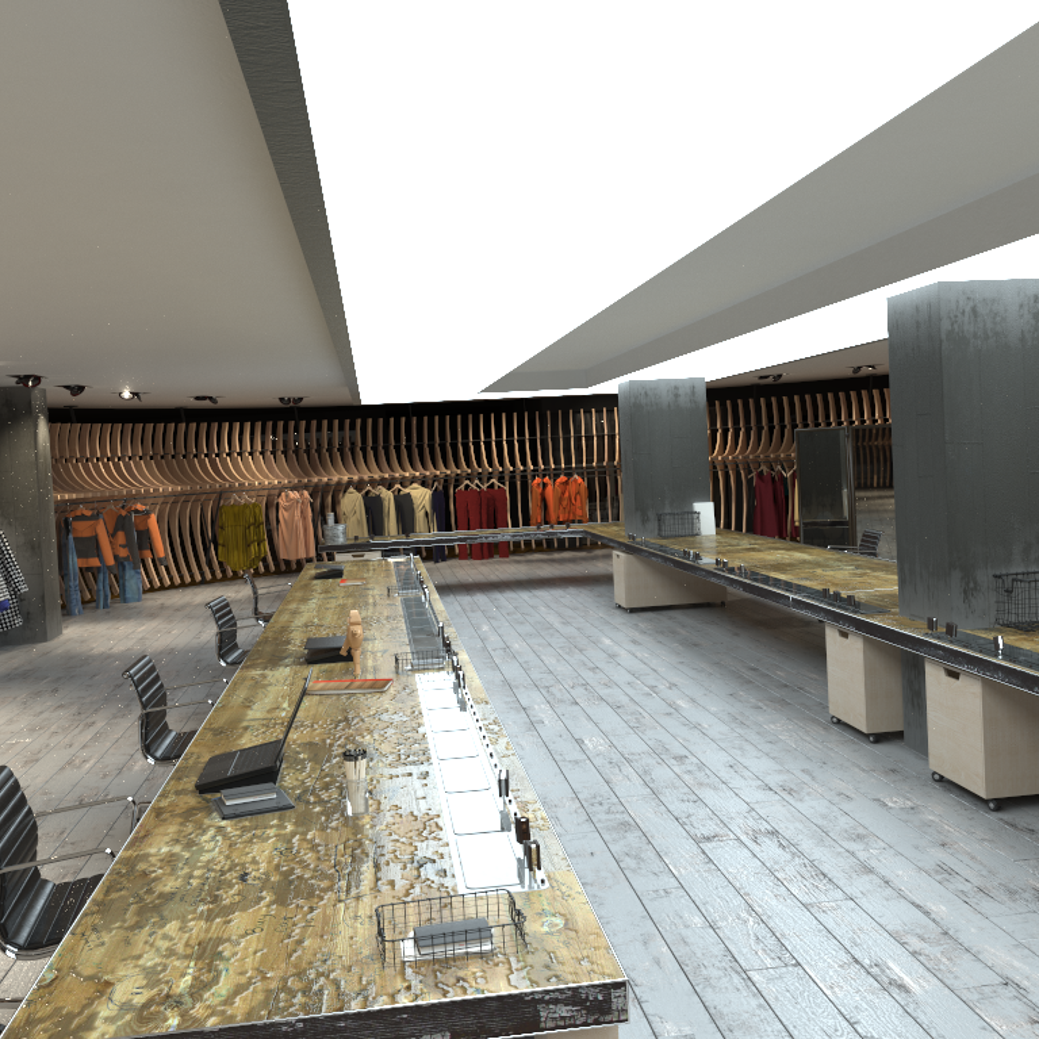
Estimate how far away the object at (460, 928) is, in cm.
250.9
